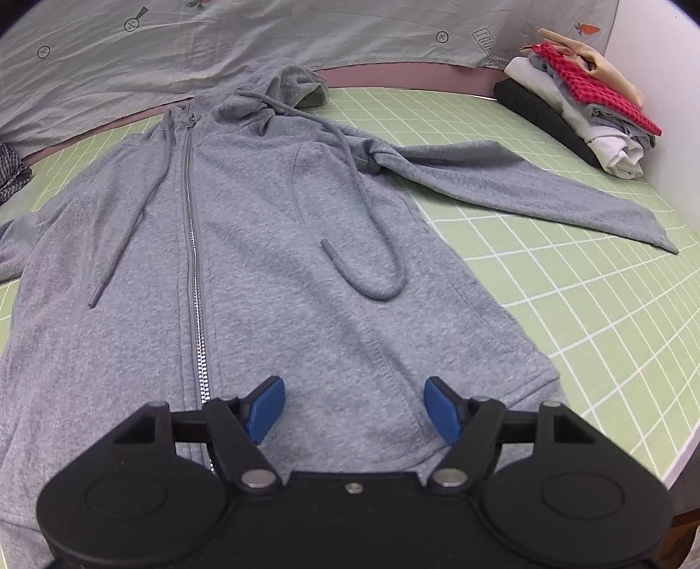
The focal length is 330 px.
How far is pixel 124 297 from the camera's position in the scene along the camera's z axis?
0.181 metres

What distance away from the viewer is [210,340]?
0.562 ft

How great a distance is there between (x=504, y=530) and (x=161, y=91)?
64.5 centimetres

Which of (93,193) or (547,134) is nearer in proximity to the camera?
(93,193)

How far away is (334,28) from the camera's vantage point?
42.1 cm

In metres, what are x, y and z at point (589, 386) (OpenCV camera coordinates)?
(0.160, 0.056, 0.179)

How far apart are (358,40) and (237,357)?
1.912ft

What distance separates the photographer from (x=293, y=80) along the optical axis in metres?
0.342

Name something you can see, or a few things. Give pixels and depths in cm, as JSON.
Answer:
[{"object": "grey zip hoodie", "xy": [271, 245], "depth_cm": 20.8}, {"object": "green grid mat", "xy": [569, 284], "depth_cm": 23.6}]

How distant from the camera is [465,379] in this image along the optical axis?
0.535 ft

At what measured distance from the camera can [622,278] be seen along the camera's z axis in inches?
10.00

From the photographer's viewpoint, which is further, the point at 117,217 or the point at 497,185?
the point at 497,185

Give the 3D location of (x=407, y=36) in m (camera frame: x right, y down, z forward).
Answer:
(0.094, -0.511, 0.463)

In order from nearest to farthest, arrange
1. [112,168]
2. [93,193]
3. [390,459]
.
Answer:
[390,459], [93,193], [112,168]

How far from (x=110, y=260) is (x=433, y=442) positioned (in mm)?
253

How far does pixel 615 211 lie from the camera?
31.7 cm

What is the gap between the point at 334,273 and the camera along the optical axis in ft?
0.656

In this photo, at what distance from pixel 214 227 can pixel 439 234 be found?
0.175 meters
